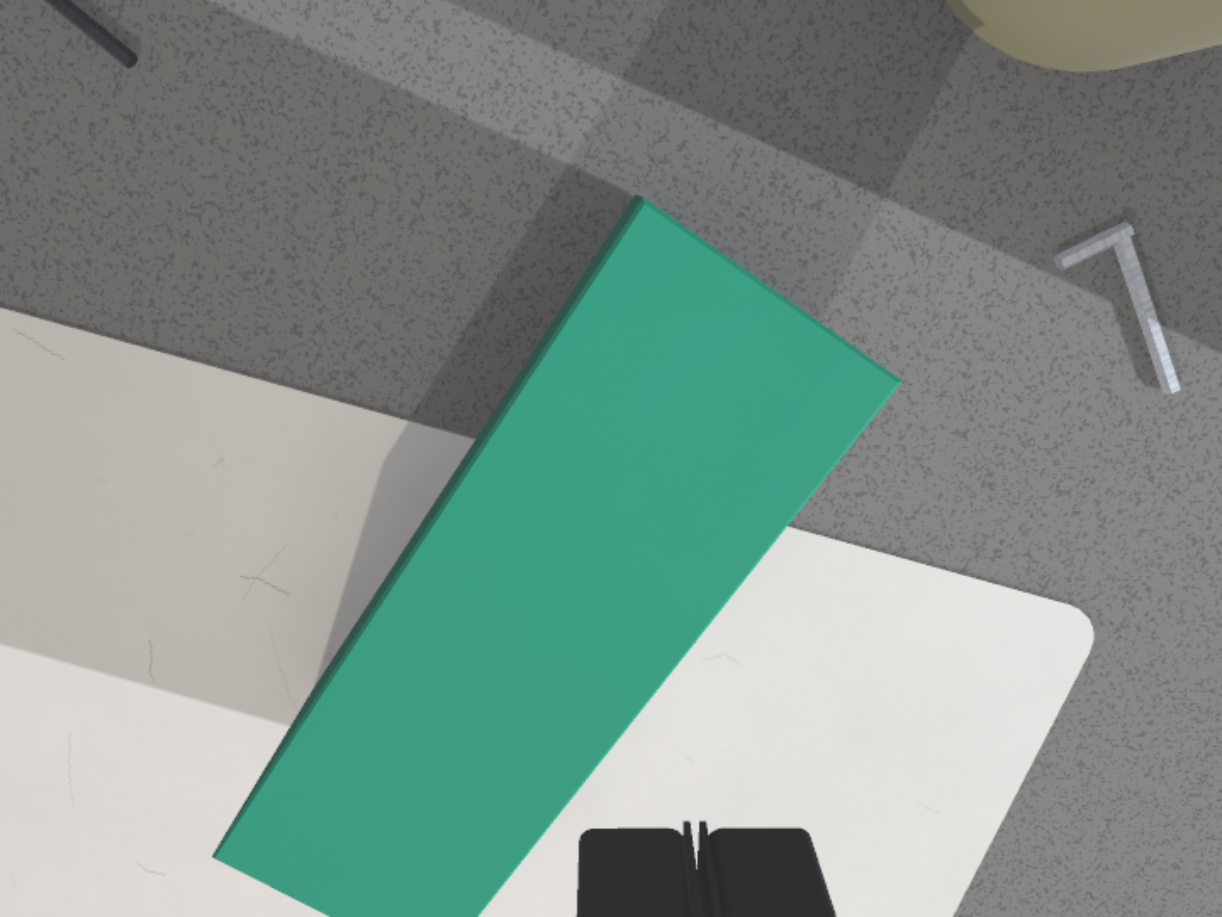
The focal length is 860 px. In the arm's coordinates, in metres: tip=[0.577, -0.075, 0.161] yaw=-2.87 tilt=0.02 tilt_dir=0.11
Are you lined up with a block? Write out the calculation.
Block: pixel (555, 578)
Spot straight below the gripper: (659, 596)
Gap right in the picture ~ -0.020 m
Gap up in the picture ~ 0.004 m
Picture right, in the arm's axes = (cos(yaw), sin(yaw)) = (cos(-2.87), sin(-2.87)) = (-0.963, -0.268)
Picture up, in the arm's axes = (-sin(yaw), cos(yaw)) = (0.268, -0.963)
Move = gap right * picture right + gap up * picture up = -0.020 * (-0.963, -0.268) + 0.004 * (0.268, -0.963) = (0.020, 0.002) m
Goal = tip + move = (0.577, -0.075) + (0.020, 0.002) = (0.597, -0.073) m
Distance to move = sqrt(0.020**2 + 0.002**2) = 0.02010 m
Lined up (within 0.02 m)? 0.02010 >= 0.02, so no
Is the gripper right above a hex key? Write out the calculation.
Hex key: pixel (1136, 291)
Spot straight below the gripper: (659, 596)
Gap right in the picture ~ 0.116 m
Gap up in the picture ~ 0.051 m
Picture right, in the arm's axes = (cos(yaw), sin(yaw)) = (cos(-2.87), sin(-2.87)) = (-0.963, -0.268)
Picture up, in the arm's axes = (-sin(yaw), cos(yaw)) = (0.268, -0.963)
Move = gap right * picture right + gap up * picture up = 0.116 * (-0.963, -0.268) + 0.051 * (0.268, -0.963) = (-0.098, -0.080) m
Goal = tip + move = (0.577, -0.075) + (-0.098, -0.080) = (0.479, -0.155) m
Distance to move = sqrt((-0.098)**2 + (-0.080)**2) = 0.127 m
Lined up (within 0.02 m)? 0.127 >= 0.02, so no
